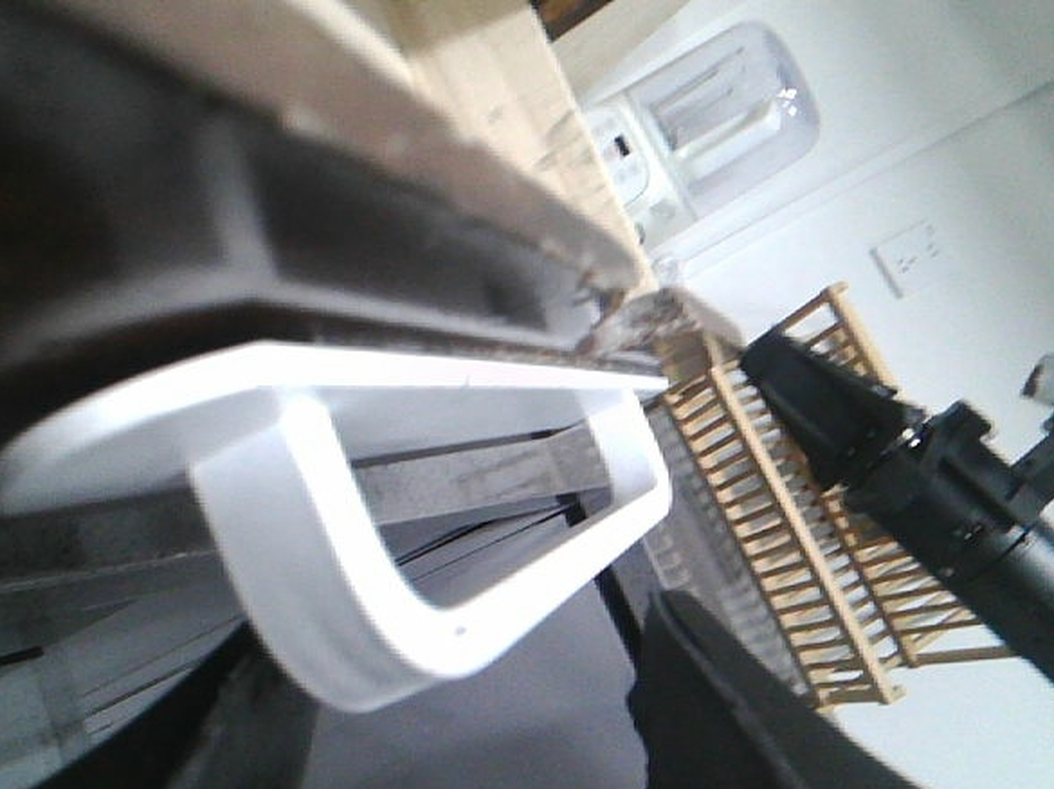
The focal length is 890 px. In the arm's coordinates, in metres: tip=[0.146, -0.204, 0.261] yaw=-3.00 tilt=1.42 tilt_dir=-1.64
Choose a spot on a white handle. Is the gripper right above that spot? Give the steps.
White handle: pixel (334, 607)
Spot straight below the gripper: (486, 649)
Error right in the image ≈ -0.031 m
Error up in the image ≈ -0.018 m, after correcting for the viewing angle (in raw pixels, the point is above the landing spot)
Image right, in the arm's axes = (cos(yaw), sin(yaw)) = (cos(-3.00), sin(-3.00)) = (-0.990, -0.141)
Image up, in the arm's axes = (-sin(yaw), cos(yaw)) = (0.141, -0.990)
Move = error right × image right + error up × image up = -0.031 × (-0.990, -0.141) + (-0.018) × (0.141, -0.990) = (0.028, 0.022) m
Goal = tip + move = (0.146, -0.204) + (0.028, 0.022) = (0.174, -0.182) m
Distance to move = √(0.028² + 0.022²) = 0.036 m
Lined up (within 0.02 m)? 0.036 ≥ 0.02, so no
